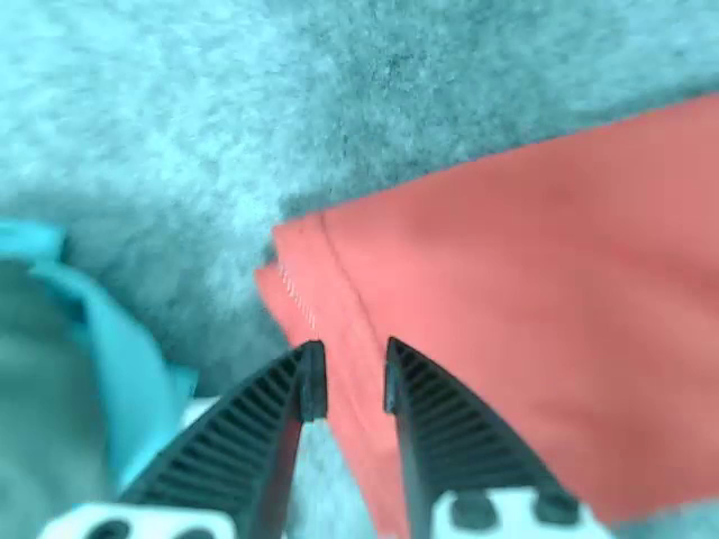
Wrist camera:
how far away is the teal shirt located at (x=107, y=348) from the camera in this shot About 15.6 centimeters.
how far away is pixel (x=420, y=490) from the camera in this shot About 8.5 centimeters.
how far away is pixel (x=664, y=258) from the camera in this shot About 18.0 centimeters.
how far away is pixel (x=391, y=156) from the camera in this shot About 17.4 centimeters.
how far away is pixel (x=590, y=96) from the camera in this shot About 16.6 centimeters.
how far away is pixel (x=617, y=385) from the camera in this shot About 19.5 centimeters.
